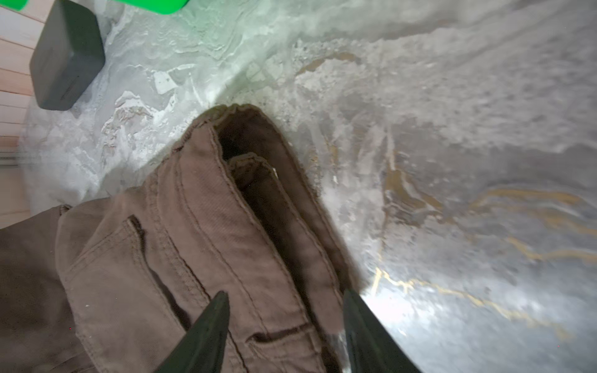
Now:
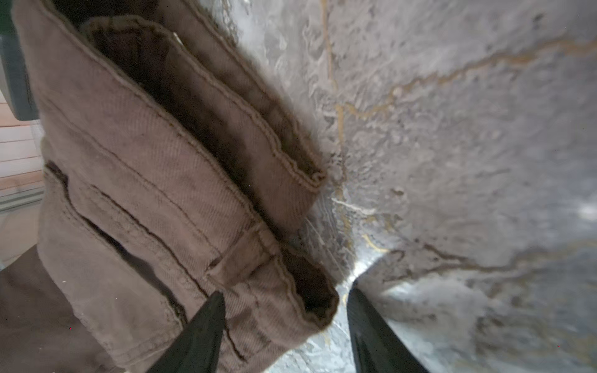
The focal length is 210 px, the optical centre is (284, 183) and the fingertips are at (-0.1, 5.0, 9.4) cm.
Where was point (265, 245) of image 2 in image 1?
[313, 344]
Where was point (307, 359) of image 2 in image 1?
out of view
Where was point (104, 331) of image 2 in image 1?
[110, 358]
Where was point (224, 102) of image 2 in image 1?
[304, 236]
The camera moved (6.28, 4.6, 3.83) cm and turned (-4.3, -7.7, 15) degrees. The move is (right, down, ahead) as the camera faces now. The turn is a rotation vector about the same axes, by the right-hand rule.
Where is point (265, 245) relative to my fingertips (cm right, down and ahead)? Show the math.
Match in image 1: (313, 344)
Lens distortion: small
Without the rotation = (313, 344) rotated by (4.3, 7.7, -15) degrees = (379, 310)
Shift in x = 379 − 265 = 114 px
Pixels from centre = 379 − 284 = 95 px
Depth = (focal length × move right − pixels from centre × move ahead) ÷ shift = (210 × 6.28 − 95 × 3.83) ÷ 114 = (1318.8 − 363.85) ÷ 114 = 954.95 ÷ 114 = 8.4 cm
Right of the camera ≈ -0.7 cm
Down from the camera ≈ 2.3 cm
From the fingertips = (right, down, depth) − fingertips = (-0.7, 2.3, 8.4) − (-0.1, 5.0, 9.4) = (-0.6, -2.7, -1.0) cm
Would the fingertips close on that exact spot? no
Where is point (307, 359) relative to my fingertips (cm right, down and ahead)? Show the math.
Match in image 1: out of view, so can't triangulate
Depth by eye ≈ 13.5 cm
Right of the camera ≈ 1.5 cm
Down from the camera ≈ 10.7 cm
From the fingertips = (right, down, depth) − fingertips = (1.5, 10.7, 13.5) − (-0.1, 5.0, 9.4) = (1.6, 5.7, 4.1) cm
Would the fingertips close on that exact spot? no
